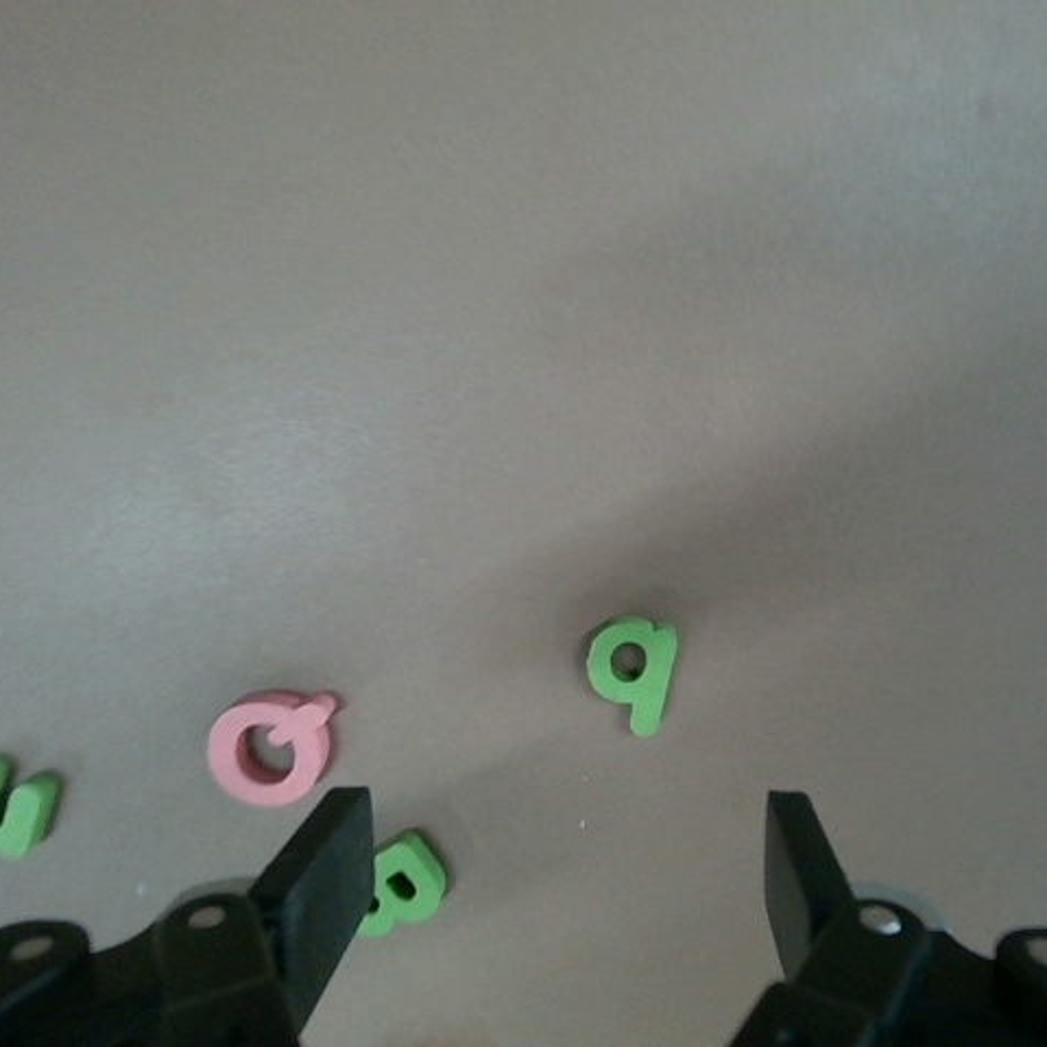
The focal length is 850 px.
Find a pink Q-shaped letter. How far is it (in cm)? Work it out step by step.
Location: (295, 718)
Opposite edges: (208, 749), (328, 749)
Size in the image = 328 - 208 = 120 px
Real size ≈ 3.4 cm
Distance = focal length · real size / size in the image = 850 · 3.4 / 120 = 24.1 cm
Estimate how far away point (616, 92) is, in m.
0.220
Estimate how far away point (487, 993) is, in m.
0.267
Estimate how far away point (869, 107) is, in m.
0.223
